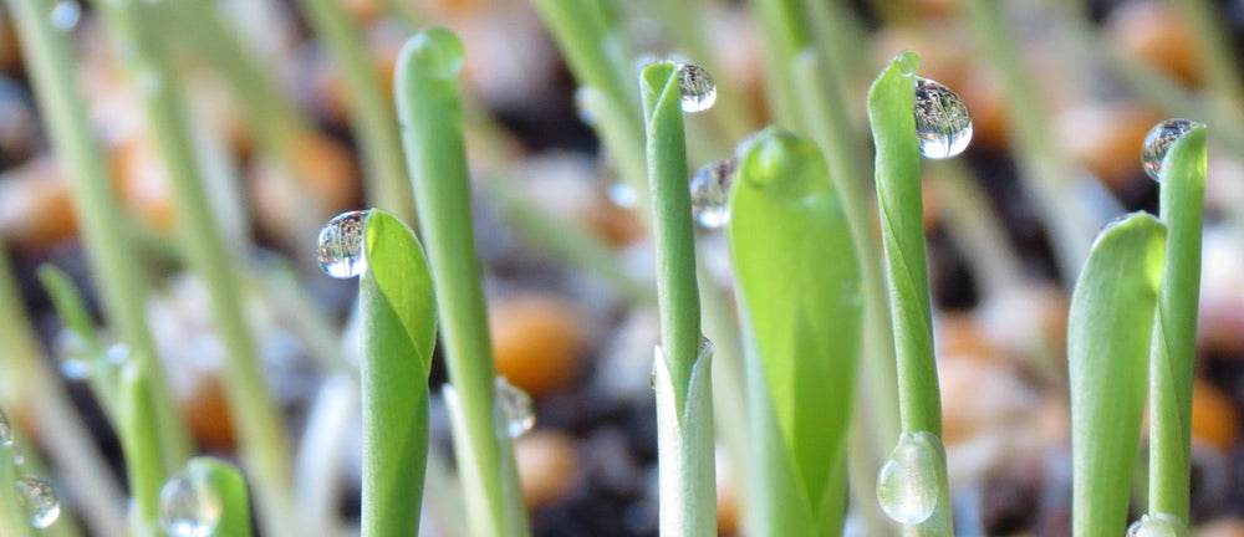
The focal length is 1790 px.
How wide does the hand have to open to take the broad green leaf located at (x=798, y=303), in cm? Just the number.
0.4
